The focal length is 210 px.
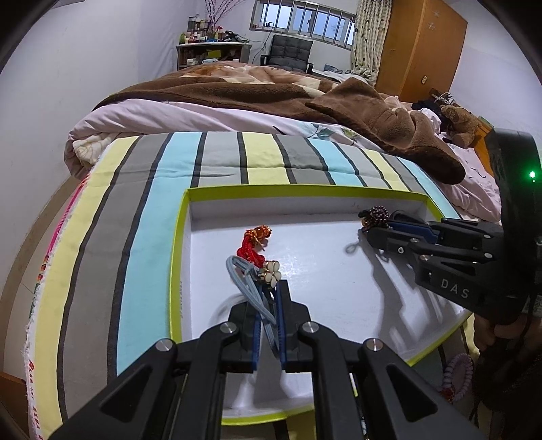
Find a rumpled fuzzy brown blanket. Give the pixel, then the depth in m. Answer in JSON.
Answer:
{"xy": [271, 91], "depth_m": 0.541}

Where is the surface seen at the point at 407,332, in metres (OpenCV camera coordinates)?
(0.114, 0.081, 0.127)

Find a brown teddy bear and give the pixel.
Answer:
[459, 122]

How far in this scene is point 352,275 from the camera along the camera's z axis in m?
0.155

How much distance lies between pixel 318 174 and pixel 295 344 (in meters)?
0.208

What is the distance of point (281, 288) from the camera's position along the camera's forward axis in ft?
0.342

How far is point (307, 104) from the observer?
0.502 m

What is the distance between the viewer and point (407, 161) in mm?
348

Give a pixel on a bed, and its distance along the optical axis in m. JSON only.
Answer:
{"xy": [216, 159], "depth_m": 0.224}

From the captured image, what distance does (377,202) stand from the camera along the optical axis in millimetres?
198

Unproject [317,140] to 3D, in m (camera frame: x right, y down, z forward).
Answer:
(0.080, -0.148, 0.303)

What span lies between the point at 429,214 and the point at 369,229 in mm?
122

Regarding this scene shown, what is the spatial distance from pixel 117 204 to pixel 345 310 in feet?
0.731

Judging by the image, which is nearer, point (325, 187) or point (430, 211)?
point (325, 187)

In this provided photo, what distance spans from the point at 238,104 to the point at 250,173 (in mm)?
409

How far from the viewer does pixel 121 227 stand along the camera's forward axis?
15.1cm

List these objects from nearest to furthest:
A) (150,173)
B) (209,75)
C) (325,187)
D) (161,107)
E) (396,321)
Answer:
(396,321)
(325,187)
(150,173)
(161,107)
(209,75)

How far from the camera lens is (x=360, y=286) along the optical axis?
151 mm

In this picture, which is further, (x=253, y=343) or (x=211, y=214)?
(x=211, y=214)

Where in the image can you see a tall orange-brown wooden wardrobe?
[423,50]

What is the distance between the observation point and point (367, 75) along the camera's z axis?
1.644 meters

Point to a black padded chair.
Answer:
(288, 52)
